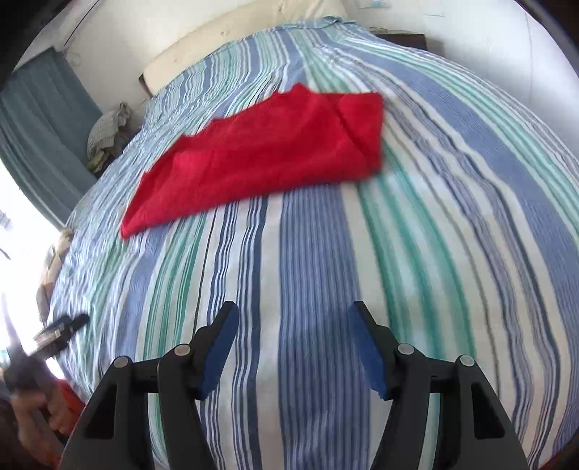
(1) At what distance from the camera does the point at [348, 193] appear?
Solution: Roughly 17.3 cm from the viewpoint.
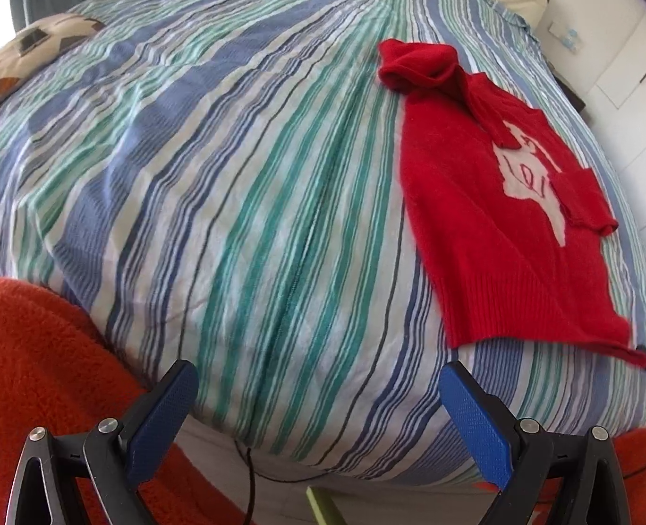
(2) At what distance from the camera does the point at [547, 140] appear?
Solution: Roughly 35.8 cm from the viewpoint.
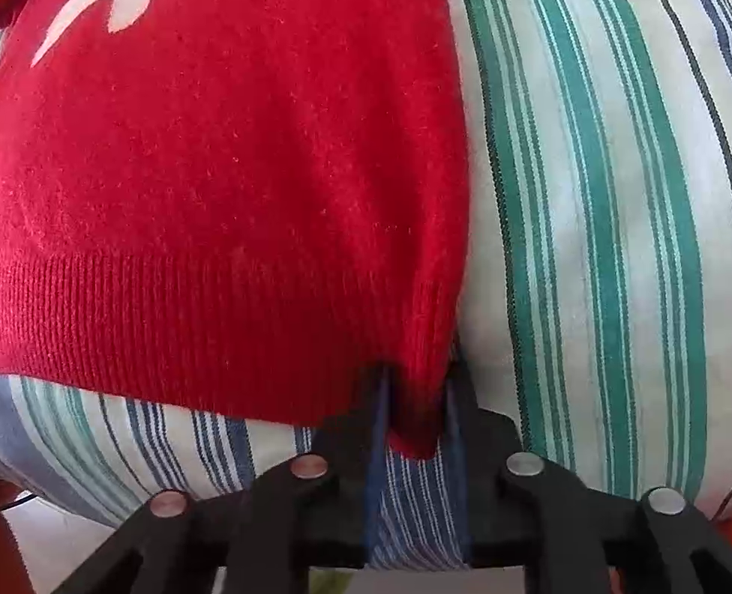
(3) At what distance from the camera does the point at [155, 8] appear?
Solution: Roughly 15.4 cm from the viewpoint.
